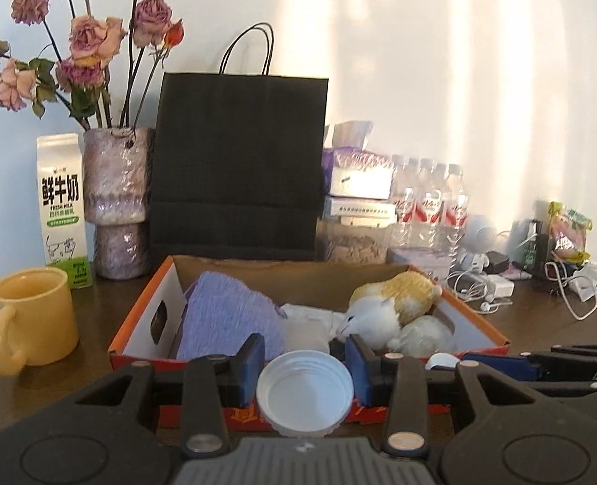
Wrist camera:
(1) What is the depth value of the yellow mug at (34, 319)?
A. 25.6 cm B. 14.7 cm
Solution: A
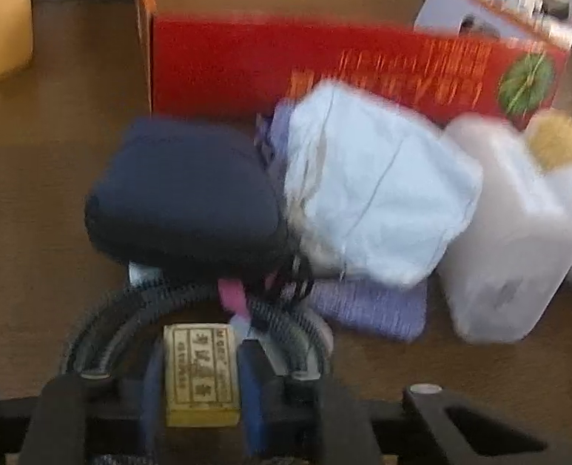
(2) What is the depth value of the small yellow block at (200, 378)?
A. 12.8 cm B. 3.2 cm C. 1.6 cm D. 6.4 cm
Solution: A
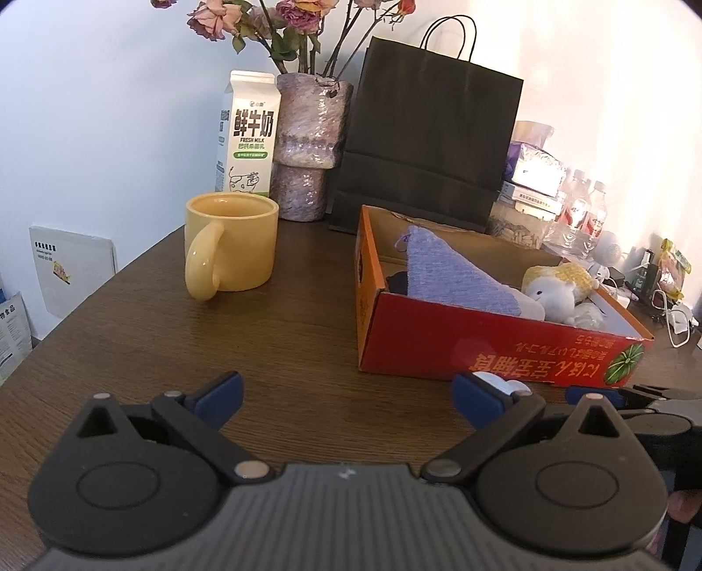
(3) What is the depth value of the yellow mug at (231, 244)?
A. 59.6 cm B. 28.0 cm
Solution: B
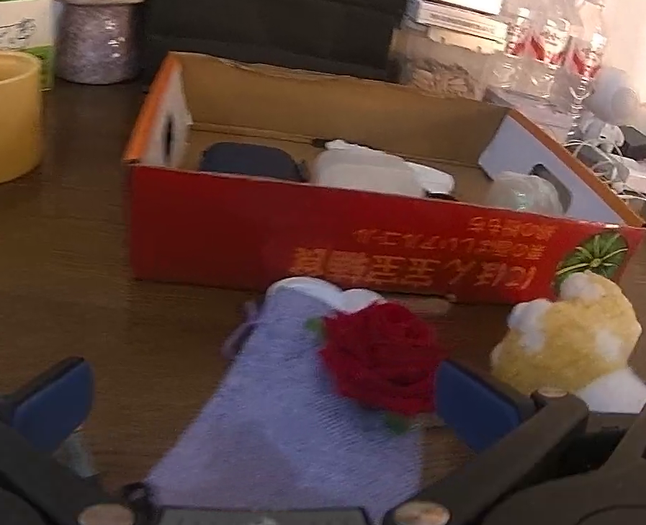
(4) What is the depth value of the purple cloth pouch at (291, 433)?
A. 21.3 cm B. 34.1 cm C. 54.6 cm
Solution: A
